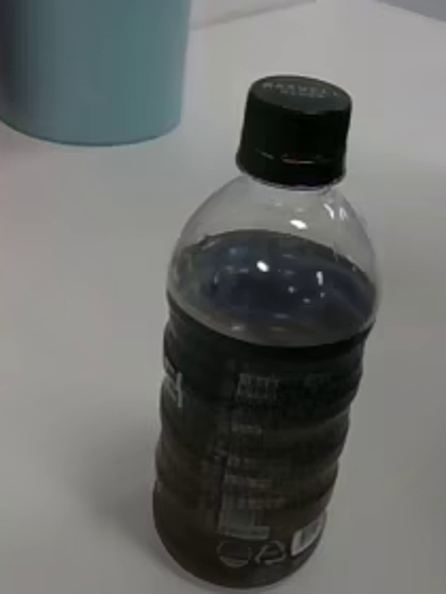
Does the point at (398, 387) lie farther from the camera than the point at (393, 200)? no
Distance, the point at (398, 387) to the point at (183, 423) in cm? No need to be exact. 18 centimetres
Where along the depth axis is the point at (415, 1), counting from the camera in cm? No need to be exact. It's 123 centimetres away.
Which one is closer up, the point at (183, 423) or the point at (100, 327)? the point at (183, 423)
Estimate how far from the lens the point at (20, 565) is. Give it in cm. No need to be exact. Roughly 31 centimetres from the viewpoint.
Give an estimate of the distance between the point at (100, 327) and the point at (432, 431). Give it in cm. No need to be exact. Roughly 18 centimetres.
How far is the point at (432, 431) from where the picture was taken in cm? No need to be exact. Maybe 40 centimetres.
